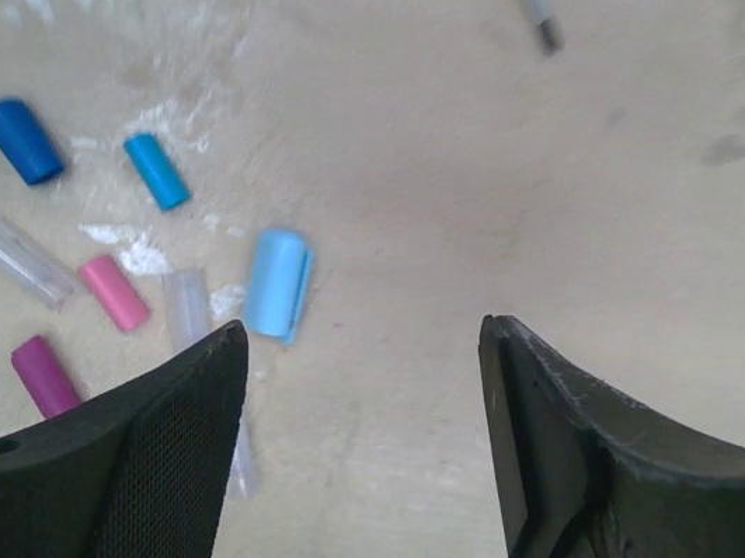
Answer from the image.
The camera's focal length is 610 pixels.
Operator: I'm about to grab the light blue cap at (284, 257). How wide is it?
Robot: 22 millimeters.
